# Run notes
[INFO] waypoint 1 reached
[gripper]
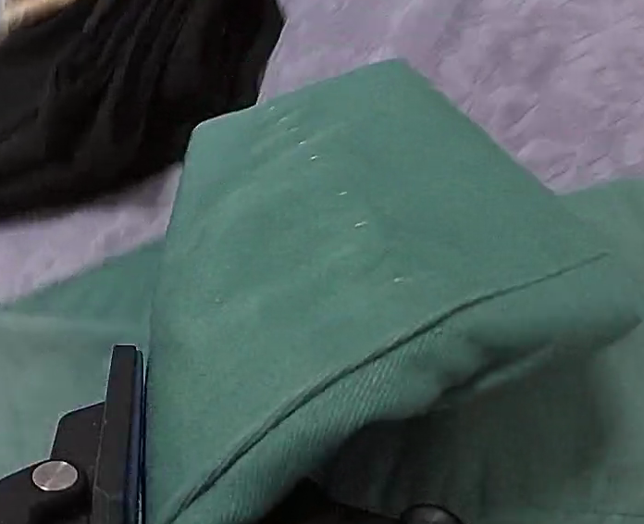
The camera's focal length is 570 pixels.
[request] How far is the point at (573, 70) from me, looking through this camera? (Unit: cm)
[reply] ~29.2 centimetres
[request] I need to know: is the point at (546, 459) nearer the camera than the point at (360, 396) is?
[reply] no
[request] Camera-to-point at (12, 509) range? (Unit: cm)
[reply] ~6.4 centimetres
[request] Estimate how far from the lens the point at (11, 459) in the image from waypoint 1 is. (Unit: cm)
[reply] ~27.9 centimetres
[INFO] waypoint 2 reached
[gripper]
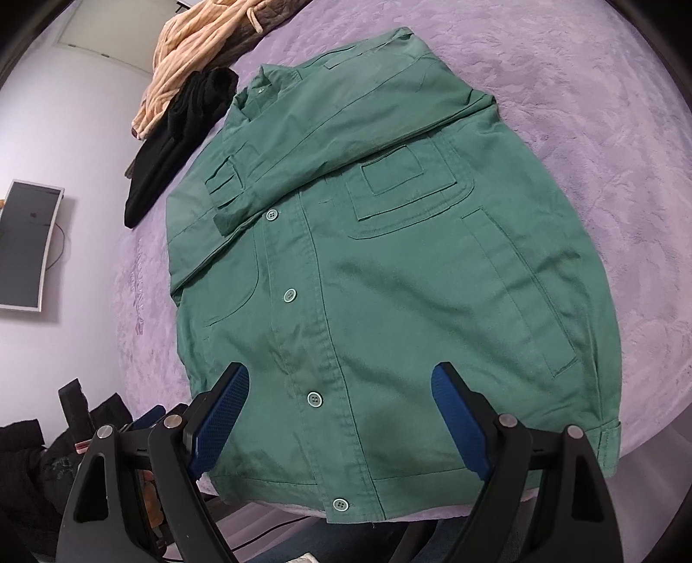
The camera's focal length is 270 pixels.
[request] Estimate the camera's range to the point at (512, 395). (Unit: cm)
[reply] ~14.8 centimetres
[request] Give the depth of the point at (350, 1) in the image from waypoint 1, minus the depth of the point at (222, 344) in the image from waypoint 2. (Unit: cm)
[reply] 10.8 centimetres
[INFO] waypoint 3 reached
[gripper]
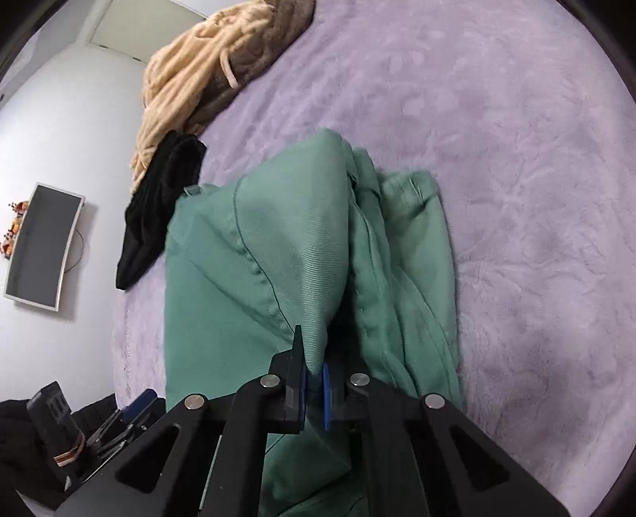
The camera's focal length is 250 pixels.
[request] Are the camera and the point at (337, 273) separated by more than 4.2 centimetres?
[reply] yes
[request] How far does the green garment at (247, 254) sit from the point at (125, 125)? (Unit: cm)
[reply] ~174.3 centimetres
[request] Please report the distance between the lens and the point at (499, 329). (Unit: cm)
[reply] ~9.6 centimetres
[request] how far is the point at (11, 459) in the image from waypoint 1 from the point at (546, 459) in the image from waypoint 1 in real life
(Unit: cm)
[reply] ~27.6 centimetres
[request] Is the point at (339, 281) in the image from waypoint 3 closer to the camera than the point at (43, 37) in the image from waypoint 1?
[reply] yes
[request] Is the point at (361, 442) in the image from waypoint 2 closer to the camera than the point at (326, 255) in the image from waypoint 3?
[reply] no
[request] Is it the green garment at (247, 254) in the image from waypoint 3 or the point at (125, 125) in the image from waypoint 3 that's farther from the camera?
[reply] the point at (125, 125) in the image from waypoint 3
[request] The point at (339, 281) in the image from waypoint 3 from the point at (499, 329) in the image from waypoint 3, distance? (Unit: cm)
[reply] ~8.9 centimetres
